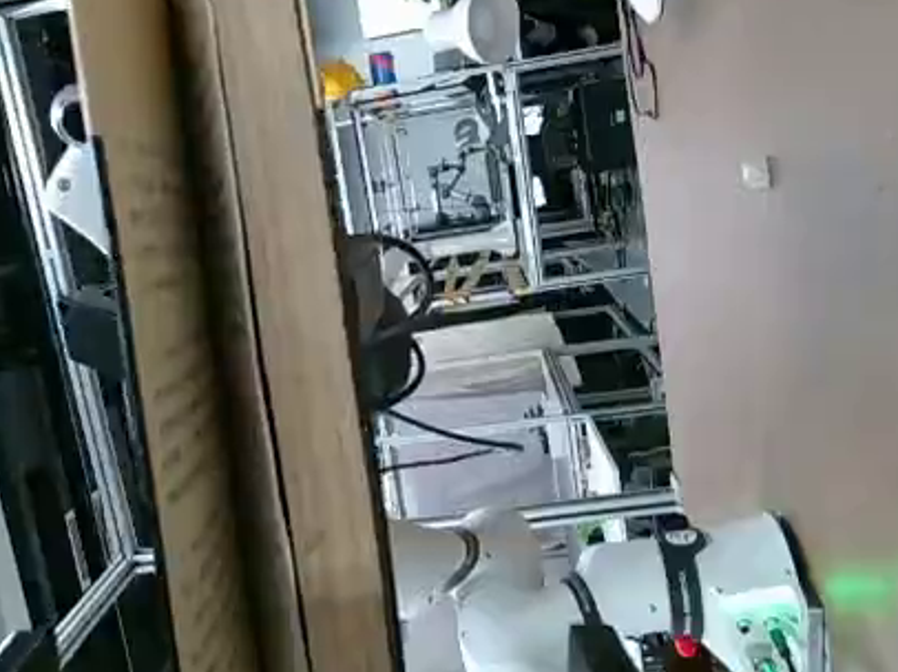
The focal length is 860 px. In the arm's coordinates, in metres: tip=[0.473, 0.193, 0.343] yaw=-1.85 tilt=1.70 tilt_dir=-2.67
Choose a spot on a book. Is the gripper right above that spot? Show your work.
Book: pixel (195, 65)
Spot straight below the gripper: right of the picture
Offset right in the picture ≈ -0.041 m
Offset up in the picture ≈ -0.125 m
Picture right, in the arm's axes = (cos(yaw), sin(yaw)) = (cos(-1.85), sin(-1.85)) = (-0.276, -0.961)
Picture up, in the arm's axes = (-sin(yaw), cos(yaw)) = (0.961, -0.276)
Move = offset right × picture right + offset up × picture up = -0.041 × (-0.276, -0.961) + (-0.125) × (0.961, -0.276) = (-0.109, 0.074) m
Goal = tip + move = (0.473, 0.193) + (-0.109, 0.074) = (0.364, 0.267) m
Length of the move = √((-0.109)² + 0.074²) = 0.132 m
Lined up (within 0.02 m)? 0.132 ≥ 0.02, so no
